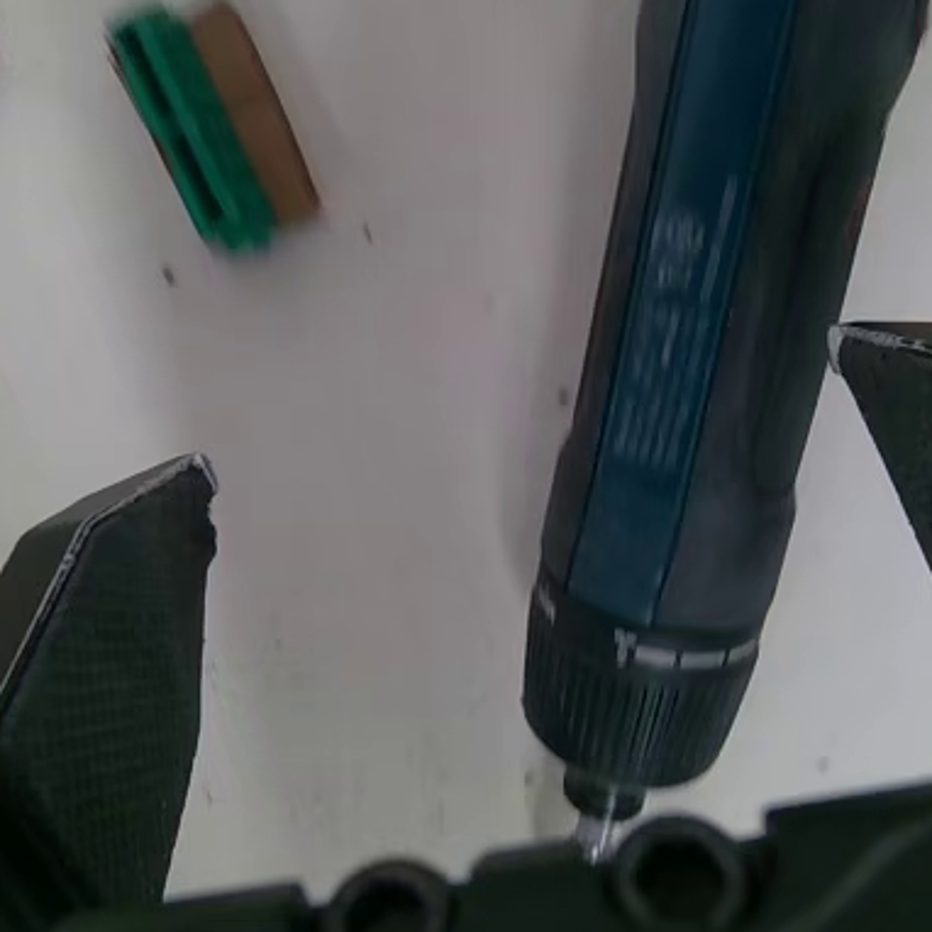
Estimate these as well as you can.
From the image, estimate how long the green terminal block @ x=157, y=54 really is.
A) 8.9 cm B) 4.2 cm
B)

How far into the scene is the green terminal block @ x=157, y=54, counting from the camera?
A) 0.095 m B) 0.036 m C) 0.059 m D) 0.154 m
D)

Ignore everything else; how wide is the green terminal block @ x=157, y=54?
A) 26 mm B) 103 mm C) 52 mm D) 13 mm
D)

